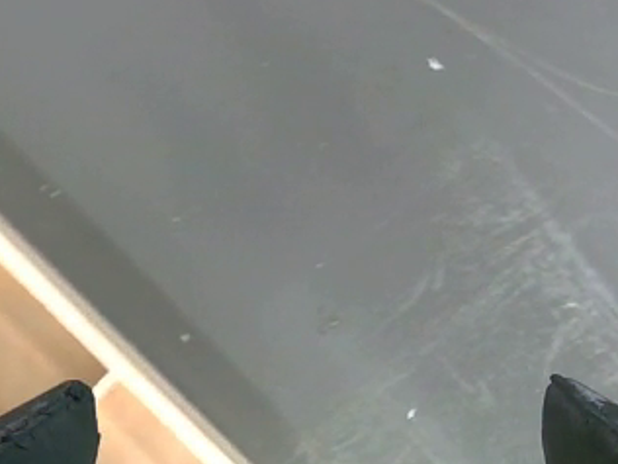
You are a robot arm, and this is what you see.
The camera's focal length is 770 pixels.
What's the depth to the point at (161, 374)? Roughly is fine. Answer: Somewhere near 13 in.
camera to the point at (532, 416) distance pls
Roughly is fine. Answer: That's 14 in.
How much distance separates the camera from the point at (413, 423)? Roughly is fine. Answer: Depth: 13 in.
